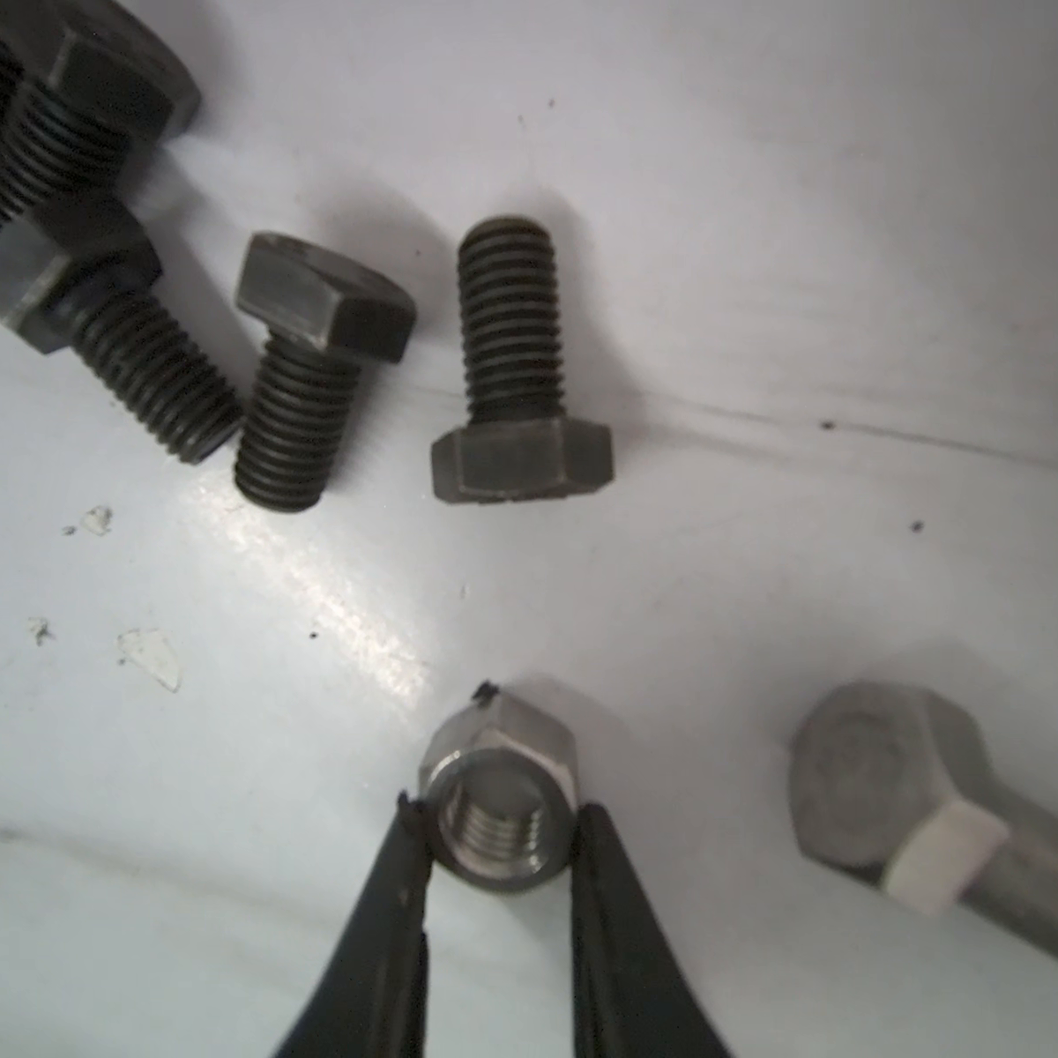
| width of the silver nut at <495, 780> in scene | 2 cm |
